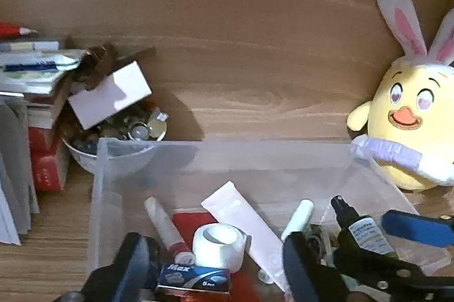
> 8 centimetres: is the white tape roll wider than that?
no
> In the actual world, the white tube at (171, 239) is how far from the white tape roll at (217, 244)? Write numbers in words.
four centimetres
